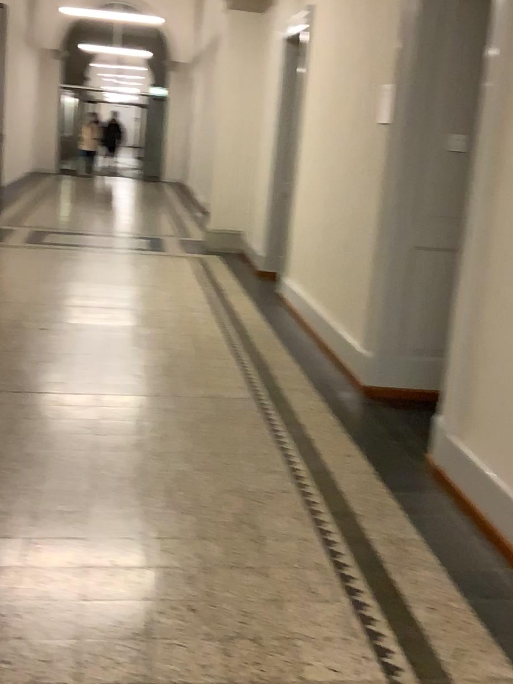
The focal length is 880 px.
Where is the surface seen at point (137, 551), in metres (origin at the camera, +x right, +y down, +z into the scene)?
(-0.40, 0.69, 2.97)

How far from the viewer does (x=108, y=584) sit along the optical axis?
9.04ft

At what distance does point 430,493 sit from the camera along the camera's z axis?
12.0 ft

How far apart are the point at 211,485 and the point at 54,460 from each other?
2.18ft

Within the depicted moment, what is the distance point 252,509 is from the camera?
337 centimetres

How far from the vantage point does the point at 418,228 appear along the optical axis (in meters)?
4.73

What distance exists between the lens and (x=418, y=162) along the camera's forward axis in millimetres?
4659

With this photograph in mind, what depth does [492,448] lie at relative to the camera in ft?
11.7

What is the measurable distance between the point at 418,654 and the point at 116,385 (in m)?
2.54

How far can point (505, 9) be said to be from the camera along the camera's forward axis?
3.63m

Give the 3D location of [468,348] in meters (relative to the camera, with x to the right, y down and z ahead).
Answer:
(0.92, 0.03, 3.83)

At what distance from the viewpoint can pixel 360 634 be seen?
2625 mm

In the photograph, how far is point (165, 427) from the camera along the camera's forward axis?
4.14m

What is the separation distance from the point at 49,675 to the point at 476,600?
4.35 feet

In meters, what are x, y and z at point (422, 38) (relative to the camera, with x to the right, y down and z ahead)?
(0.88, -1.61, 4.54)
